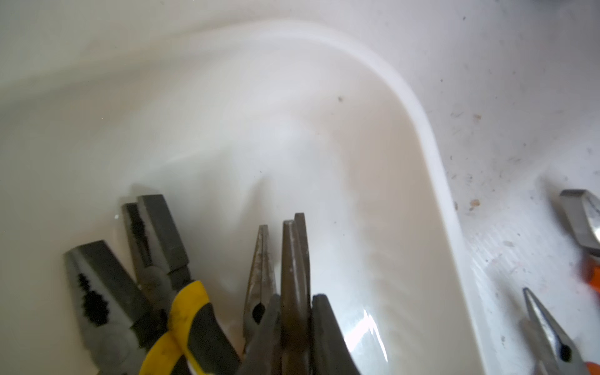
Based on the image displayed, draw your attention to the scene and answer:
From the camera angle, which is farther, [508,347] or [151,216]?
[508,347]

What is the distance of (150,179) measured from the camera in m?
0.121

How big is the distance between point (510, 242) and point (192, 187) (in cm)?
21.2

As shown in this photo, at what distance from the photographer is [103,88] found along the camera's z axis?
0.400 ft

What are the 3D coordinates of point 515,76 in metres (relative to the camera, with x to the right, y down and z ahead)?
(0.153, -0.072, 0.148)

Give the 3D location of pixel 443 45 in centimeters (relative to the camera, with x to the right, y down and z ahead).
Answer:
(9.9, -9.0, 14.3)

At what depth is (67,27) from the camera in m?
0.123

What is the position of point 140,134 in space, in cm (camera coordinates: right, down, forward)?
(-9.2, -2.8, 12.1)

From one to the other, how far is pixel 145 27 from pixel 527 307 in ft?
0.947

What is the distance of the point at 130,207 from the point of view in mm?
111

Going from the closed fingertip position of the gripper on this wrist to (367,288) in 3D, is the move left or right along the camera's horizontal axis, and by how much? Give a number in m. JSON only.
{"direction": "right", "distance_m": 0.043}

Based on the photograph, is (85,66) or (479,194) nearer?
(85,66)

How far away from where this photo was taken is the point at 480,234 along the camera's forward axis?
142 mm

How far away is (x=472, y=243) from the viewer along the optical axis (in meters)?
0.141

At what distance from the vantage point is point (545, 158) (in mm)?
148

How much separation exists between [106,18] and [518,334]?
32.6cm

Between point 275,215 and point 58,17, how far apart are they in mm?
167

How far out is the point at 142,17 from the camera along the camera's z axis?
126 millimetres

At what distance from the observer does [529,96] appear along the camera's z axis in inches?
5.84

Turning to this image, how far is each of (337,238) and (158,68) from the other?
14.4 centimetres

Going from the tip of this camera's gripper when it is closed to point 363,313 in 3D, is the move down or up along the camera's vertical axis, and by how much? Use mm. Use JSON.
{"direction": "down", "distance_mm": 25}

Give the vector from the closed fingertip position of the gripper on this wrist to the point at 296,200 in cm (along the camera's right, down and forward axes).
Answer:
(-0.2, -4.2, 3.3)

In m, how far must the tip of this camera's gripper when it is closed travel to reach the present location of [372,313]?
0.064

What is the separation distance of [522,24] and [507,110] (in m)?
0.060
